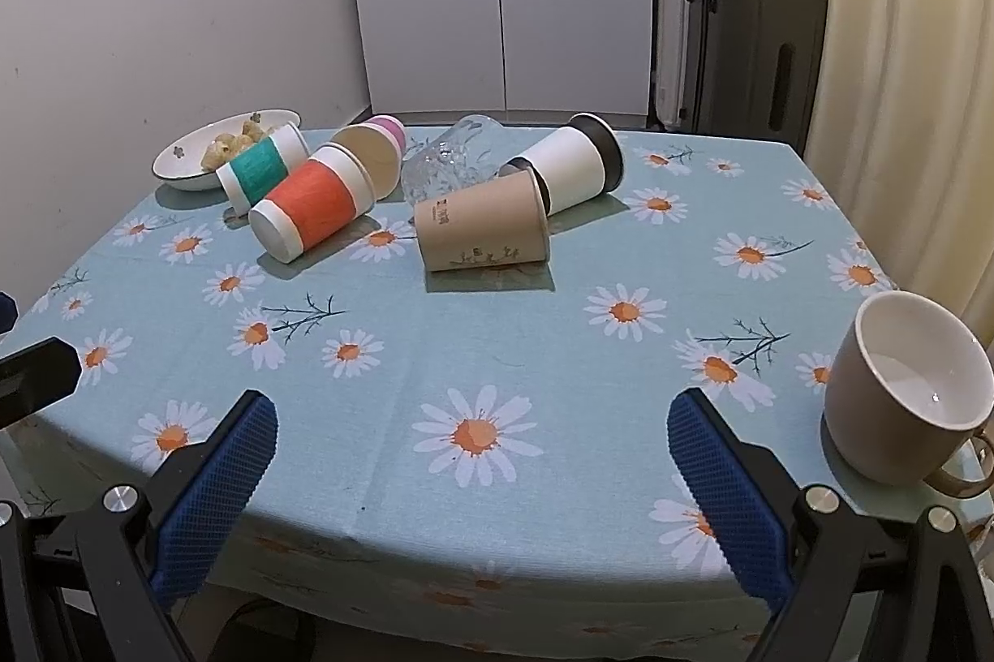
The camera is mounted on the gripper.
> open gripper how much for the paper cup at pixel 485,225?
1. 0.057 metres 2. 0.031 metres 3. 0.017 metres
1.
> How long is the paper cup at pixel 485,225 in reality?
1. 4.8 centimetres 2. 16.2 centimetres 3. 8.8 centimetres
3.
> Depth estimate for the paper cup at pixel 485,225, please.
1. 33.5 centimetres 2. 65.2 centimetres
1.
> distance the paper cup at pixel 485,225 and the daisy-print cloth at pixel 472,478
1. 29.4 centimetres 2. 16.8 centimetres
2.
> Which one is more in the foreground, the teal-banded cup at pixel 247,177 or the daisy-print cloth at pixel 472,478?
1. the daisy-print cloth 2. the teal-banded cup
1.
